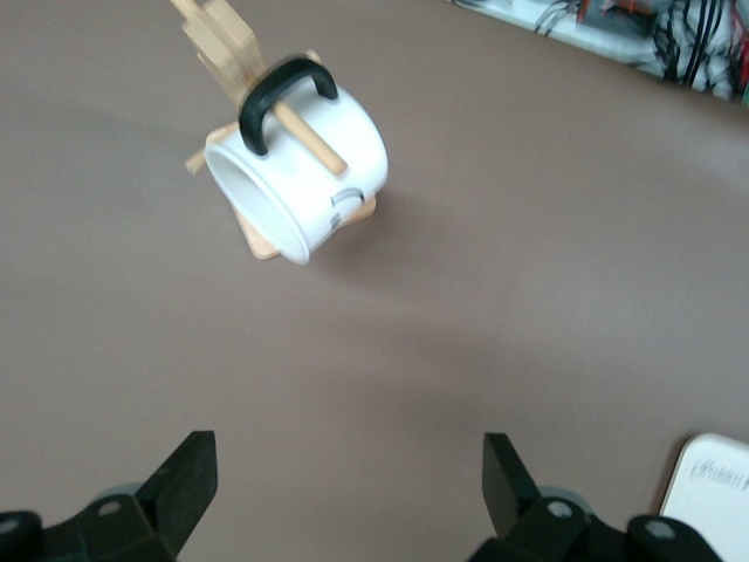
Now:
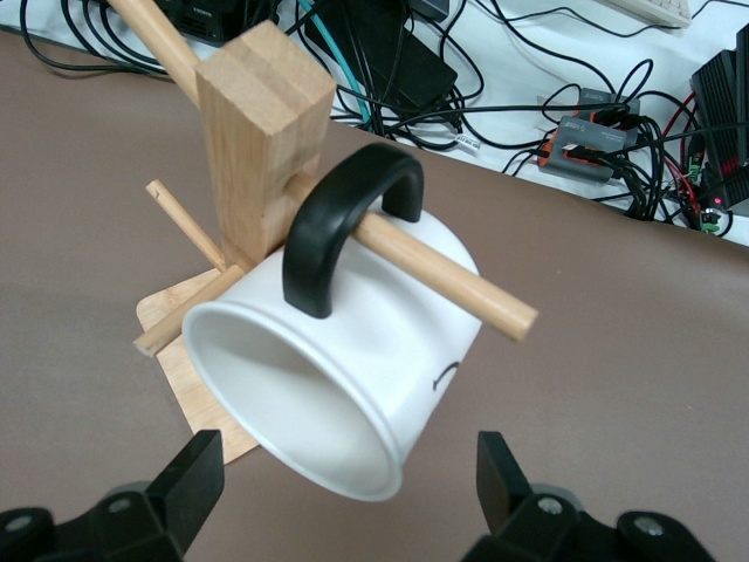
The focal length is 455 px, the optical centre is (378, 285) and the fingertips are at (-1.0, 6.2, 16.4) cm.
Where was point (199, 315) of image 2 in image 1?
[208, 152]
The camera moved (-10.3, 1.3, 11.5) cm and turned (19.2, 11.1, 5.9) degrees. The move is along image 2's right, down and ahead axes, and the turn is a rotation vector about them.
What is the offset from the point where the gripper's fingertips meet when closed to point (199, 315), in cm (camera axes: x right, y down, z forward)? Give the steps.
Match in image 1: (208, 152)
Lens distortion: small
With the camera's turn undone = (208, 152) rotated by (-19.2, -11.1, -5.9) degrees = (100, 327)
Parallax in x = 100 - 199 = -99 px
Pixels from centre = 100 - 378 = -278 px
Depth = (focal length * move right - pixels from centre * move ahead) / parallax = (455 * (-10.3) - (-278) * 11.5) / (-99) = (-4686.5 - (-3197)) / (-99) = -1489.5 / (-99) = 15.0 cm
Right of the camera = (x - centre x) * depth / focal length = (199 - 378) * 15.0 / 455 = -5.9 cm
Down from the camera = (y - centre y) * depth / focal length = (315 - 285) * 15.0 / 455 = 1.0 cm
From the fingertips = (right, down, depth) - fingertips = (-5.9, 1.0, 15.0) - (-1.0, 6.2, 16.4) = (-4.9, -5.2, -1.4) cm
Would the fingertips close on that exact spot? no
